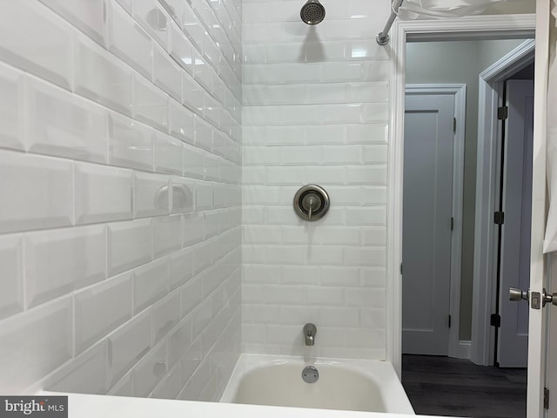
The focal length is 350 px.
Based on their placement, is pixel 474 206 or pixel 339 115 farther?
pixel 474 206

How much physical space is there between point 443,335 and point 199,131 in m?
2.73

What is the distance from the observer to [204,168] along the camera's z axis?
108cm

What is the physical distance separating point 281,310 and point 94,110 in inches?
53.9

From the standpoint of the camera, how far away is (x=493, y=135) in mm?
2648

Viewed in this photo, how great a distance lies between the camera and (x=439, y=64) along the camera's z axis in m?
2.73

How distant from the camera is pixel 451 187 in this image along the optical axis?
2775mm

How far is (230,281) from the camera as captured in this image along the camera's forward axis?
1455mm

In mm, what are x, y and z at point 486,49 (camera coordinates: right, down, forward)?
(1608, -1232, 2662)

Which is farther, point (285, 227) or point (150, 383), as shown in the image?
point (285, 227)

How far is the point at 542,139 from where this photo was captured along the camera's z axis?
3.66 feet

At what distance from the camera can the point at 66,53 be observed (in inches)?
18.8

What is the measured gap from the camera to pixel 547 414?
1.33 m

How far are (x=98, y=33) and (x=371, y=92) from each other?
51.5 inches

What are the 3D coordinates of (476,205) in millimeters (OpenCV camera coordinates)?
(1563, -24, 2725)

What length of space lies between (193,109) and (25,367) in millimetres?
750

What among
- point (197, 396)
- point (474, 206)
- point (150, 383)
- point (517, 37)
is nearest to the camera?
point (150, 383)

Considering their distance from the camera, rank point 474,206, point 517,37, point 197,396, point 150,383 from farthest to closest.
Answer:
1. point 474,206
2. point 517,37
3. point 197,396
4. point 150,383

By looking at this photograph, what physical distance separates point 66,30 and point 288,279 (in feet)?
4.58

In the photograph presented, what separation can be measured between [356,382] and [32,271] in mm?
1510

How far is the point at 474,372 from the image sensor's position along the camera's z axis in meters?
2.64

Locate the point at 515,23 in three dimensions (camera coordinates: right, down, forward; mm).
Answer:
(1059, -830, 1541)

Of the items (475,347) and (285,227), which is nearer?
(285,227)
